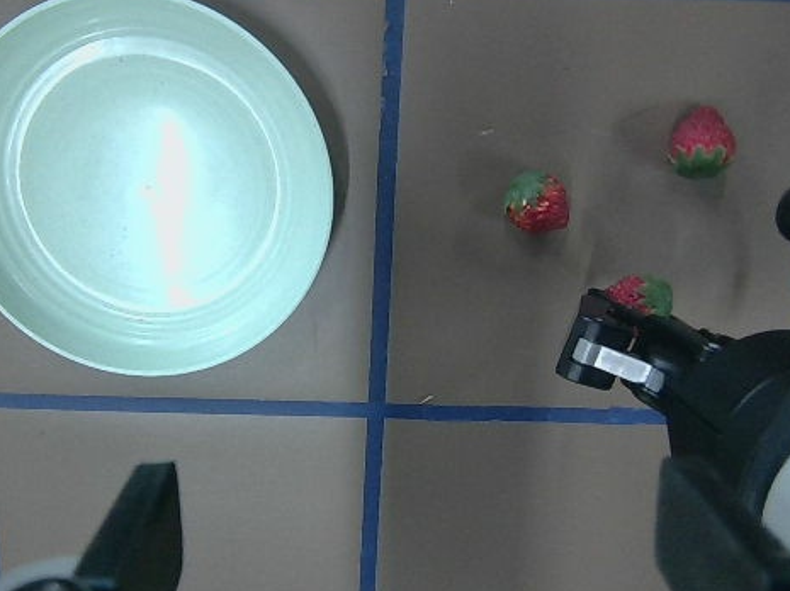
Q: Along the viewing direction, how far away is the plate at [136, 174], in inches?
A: About 16.5 in
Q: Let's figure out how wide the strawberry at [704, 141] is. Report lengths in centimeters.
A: About 3.2 cm
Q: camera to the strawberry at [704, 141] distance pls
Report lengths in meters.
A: About 0.392 m
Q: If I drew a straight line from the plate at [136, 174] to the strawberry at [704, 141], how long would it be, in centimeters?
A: About 28.9 cm
